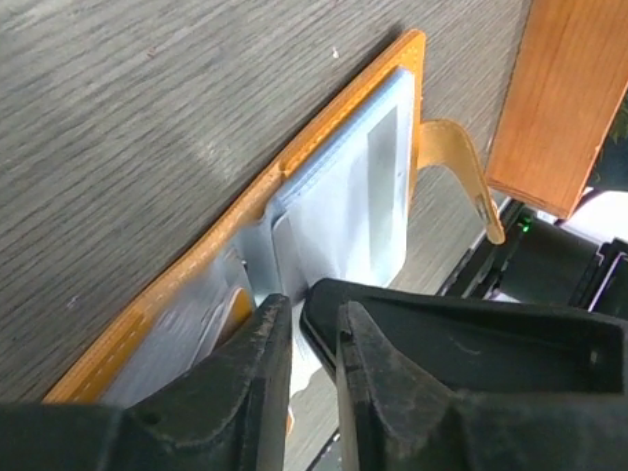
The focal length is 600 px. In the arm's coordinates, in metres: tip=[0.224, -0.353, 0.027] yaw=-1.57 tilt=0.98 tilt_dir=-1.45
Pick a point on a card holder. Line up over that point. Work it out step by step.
Card holder: at (311, 227)
Where the gripper would land: (264, 280)
Gap right in the picture ≈ 0.009 m
Gap up in the picture ≈ 0.017 m
Picture right, in the arm's axes = (cos(yaw), sin(yaw)) = (cos(-1.57), sin(-1.57)) = (0.001, -1.000)
Picture up, in the arm's axes = (-sin(yaw), cos(yaw)) = (1.000, 0.001)
Move = gap right * picture right + gap up * picture up = 0.009 * (0.001, -1.000) + 0.017 * (1.000, 0.001) = (0.017, -0.009) m
Target = tip + move = (0.224, -0.353) + (0.017, -0.009) = (0.241, -0.362) m
Length of the move = sqrt(0.017^2 + (-0.009)^2) = 0.019 m
Lined up to begin with (within 0.02 m)? 0.019 < 0.02, so yes
